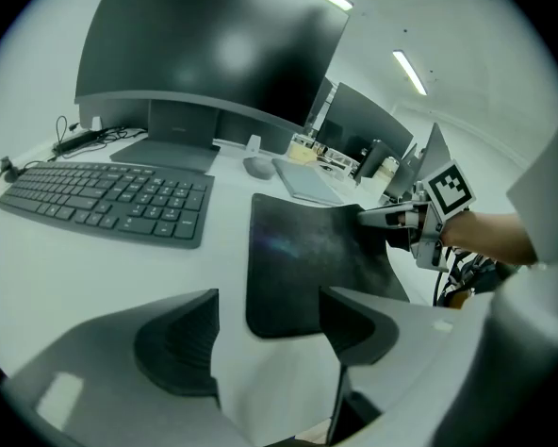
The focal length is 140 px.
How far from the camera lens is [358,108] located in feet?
1.945

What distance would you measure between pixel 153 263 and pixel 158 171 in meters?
0.143

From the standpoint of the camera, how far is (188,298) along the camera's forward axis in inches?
2.39

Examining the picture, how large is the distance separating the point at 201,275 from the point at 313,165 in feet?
2.061

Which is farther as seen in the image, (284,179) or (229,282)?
(284,179)

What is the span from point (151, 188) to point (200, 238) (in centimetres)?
9.6

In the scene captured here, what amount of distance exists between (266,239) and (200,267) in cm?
7.8

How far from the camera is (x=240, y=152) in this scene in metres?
0.401

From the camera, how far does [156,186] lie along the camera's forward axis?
136 mm

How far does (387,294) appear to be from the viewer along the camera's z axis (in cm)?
16.6

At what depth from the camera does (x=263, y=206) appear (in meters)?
0.216

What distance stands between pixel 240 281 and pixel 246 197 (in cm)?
14.0

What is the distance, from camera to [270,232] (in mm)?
177

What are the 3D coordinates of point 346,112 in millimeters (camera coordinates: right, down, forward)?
(371, -594, 611)

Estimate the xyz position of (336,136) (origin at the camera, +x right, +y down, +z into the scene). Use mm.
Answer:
(328, -483, 689)

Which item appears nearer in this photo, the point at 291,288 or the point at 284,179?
the point at 291,288

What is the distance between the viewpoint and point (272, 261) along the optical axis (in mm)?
145

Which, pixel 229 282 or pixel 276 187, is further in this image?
pixel 276 187

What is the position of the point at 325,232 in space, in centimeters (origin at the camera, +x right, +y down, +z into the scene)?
(7.5, 1.5, 22.4)

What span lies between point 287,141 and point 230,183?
1.088ft

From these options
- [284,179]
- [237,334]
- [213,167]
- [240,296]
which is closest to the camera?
[237,334]

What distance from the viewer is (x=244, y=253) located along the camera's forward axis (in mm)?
141

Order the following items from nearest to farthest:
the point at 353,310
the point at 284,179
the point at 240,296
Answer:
the point at 353,310 < the point at 240,296 < the point at 284,179
